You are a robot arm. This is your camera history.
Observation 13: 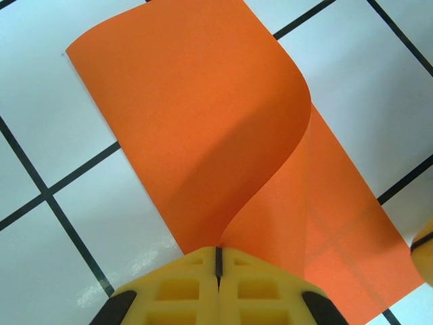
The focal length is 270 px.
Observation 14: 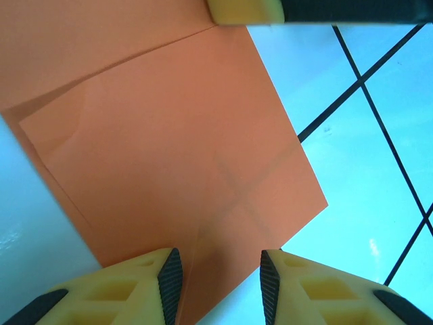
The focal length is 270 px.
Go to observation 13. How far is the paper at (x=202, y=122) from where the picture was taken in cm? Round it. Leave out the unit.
14
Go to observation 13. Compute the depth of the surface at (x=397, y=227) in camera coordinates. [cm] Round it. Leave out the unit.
13
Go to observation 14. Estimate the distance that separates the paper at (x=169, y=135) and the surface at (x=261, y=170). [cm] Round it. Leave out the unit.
4
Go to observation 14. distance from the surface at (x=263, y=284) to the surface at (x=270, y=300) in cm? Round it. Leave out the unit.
1
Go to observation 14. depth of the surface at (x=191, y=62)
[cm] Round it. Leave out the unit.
10
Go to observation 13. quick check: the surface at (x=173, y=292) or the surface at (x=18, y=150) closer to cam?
surface at (x=173, y=292)
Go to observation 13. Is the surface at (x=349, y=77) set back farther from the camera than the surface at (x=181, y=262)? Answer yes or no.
Yes.
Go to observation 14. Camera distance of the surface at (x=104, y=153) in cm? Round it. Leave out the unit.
9
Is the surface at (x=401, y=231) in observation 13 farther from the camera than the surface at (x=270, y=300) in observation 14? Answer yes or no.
Yes.
